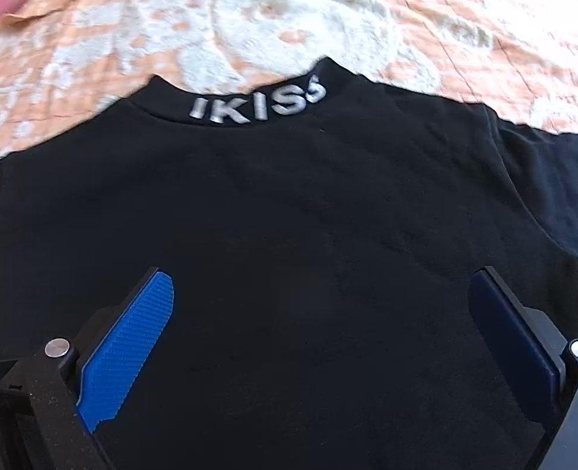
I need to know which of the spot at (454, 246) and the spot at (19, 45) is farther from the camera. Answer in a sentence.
In this photo, of the spot at (454, 246) and the spot at (19, 45), the more distant one is the spot at (19, 45).
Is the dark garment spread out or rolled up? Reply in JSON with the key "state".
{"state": "spread out"}
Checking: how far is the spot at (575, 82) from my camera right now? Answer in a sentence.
Measured from the camera, the spot at (575, 82) is 29.1 cm away.
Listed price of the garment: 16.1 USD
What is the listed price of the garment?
The garment is listed at 16.1 USD.
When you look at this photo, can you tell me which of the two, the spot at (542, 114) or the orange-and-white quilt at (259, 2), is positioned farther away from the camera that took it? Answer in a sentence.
Between the spot at (542, 114) and the orange-and-white quilt at (259, 2), the greater distance from the camera belongs to the orange-and-white quilt at (259, 2).
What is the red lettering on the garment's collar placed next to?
The lettering on the collar is white, not red, and it sits beside the neck opening.
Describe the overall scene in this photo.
A dark garment with lettering on its collar lies on a patterned orange-and-white fabric. Two gripper fingers with blue inner pads reach in from the lower left and lower right.
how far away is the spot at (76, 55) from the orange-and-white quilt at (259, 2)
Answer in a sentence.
The distance of the orange-and-white quilt at (259, 2) from the spot at (76, 55) is about 19.8 cm.
